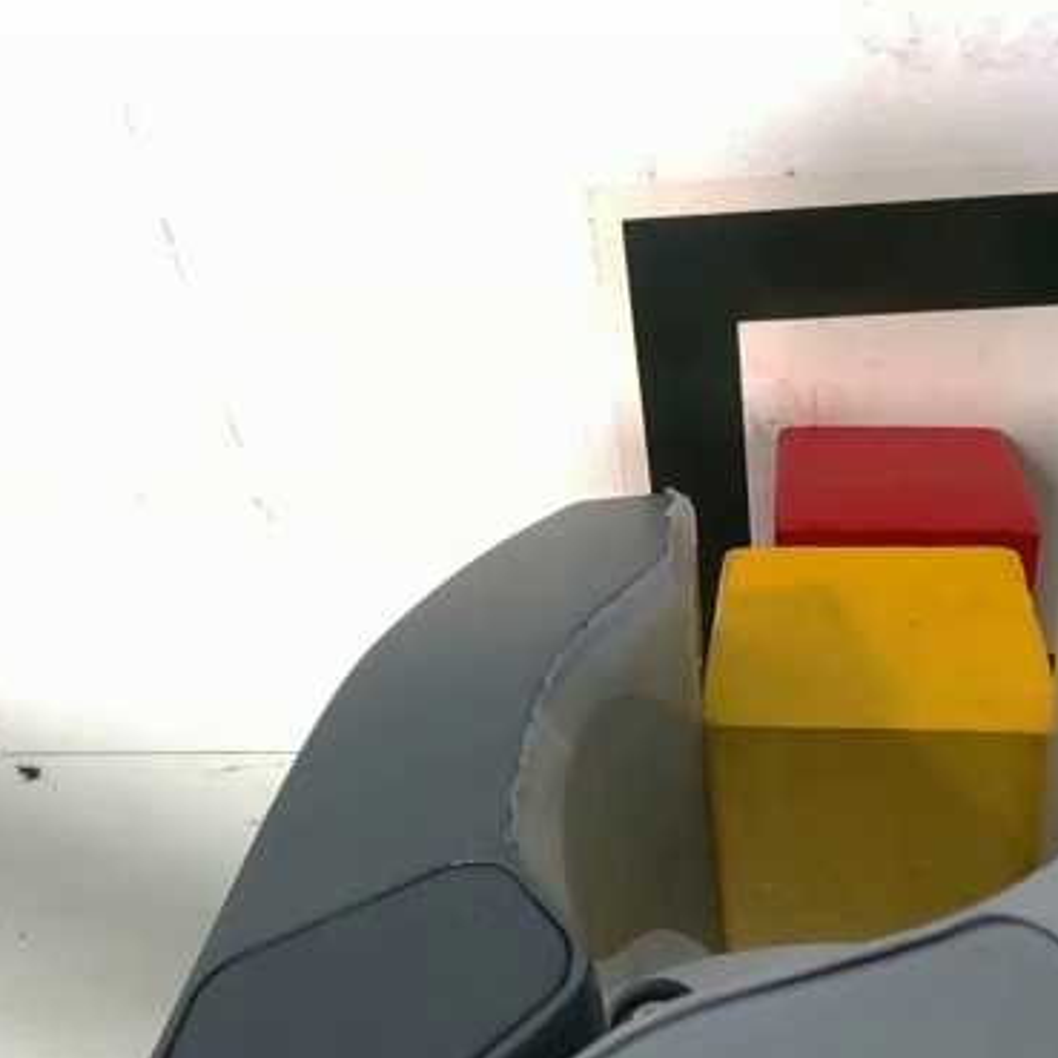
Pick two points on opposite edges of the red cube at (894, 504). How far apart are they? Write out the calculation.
Real size ≈ 3.9 cm
Endpoints: (776, 500), (1037, 509)
Size in the image = √((1037 - 776)² + (509 - 500)²) = 261 px
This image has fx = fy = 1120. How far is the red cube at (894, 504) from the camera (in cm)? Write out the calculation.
Depth = focal length × real size / size in the image = 1120 × 3.9 / 261 = 16.7 cm
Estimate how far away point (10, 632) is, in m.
0.240
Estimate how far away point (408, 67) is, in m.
0.176
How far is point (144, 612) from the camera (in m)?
0.234
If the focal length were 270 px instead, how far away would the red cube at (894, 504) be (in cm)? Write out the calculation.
Depth = focal length × real size / size in the image = 270 × 3.9 / 261 = 4.0 cm
